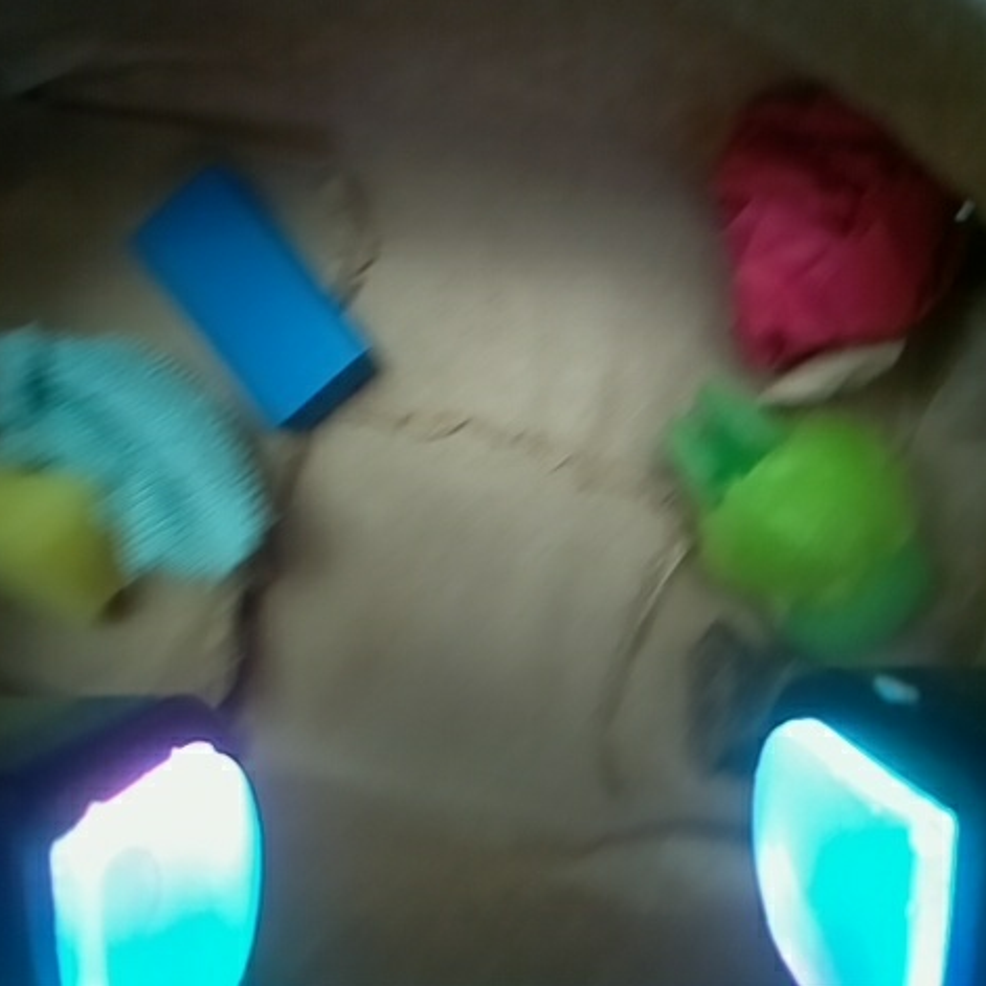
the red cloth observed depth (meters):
0.139
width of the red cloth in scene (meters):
0.047
